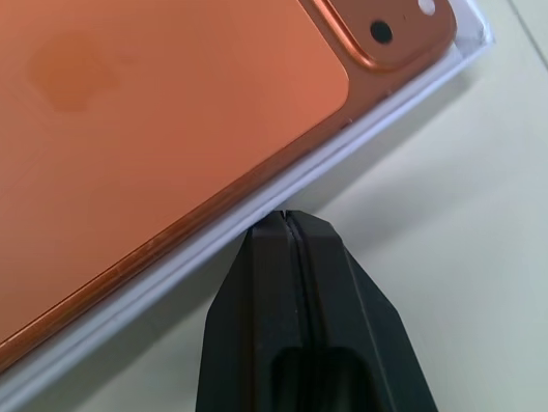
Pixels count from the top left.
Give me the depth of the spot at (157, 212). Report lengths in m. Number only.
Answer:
0.08
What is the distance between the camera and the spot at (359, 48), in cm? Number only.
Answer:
10
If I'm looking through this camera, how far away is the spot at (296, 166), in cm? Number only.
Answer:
9
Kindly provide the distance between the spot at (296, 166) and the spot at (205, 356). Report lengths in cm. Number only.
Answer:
5
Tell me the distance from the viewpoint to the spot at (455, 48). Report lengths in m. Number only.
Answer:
0.11
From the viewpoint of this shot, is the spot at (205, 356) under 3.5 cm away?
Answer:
no
